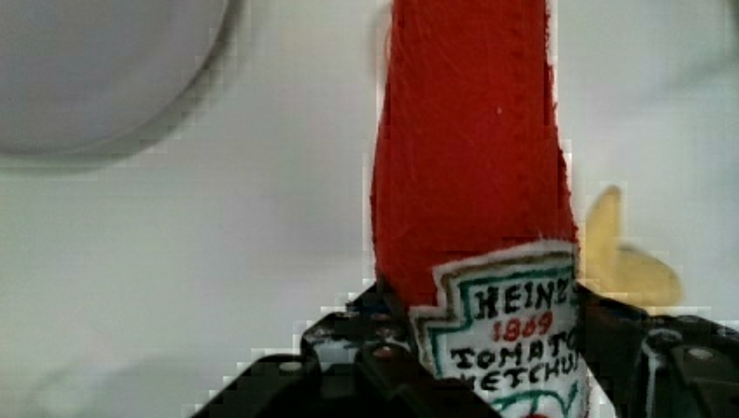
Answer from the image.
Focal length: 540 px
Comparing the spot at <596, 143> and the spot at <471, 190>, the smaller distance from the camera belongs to the spot at <471, 190>.
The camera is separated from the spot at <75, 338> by 31.4cm.
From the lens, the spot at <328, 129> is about 32.8cm away.
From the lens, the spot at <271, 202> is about 32.6cm away.
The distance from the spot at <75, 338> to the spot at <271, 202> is 13.6cm.
